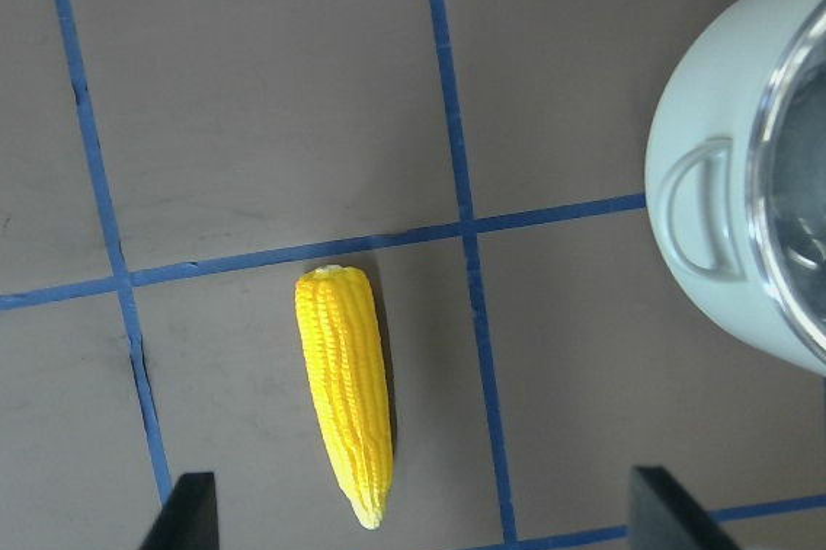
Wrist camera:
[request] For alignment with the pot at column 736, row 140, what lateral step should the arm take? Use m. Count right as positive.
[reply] 0.168
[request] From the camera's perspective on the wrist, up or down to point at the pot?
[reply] up
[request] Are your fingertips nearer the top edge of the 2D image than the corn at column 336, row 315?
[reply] no
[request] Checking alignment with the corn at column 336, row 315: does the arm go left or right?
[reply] left
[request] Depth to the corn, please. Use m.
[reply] 0.419
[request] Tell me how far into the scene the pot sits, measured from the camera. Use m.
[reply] 0.327
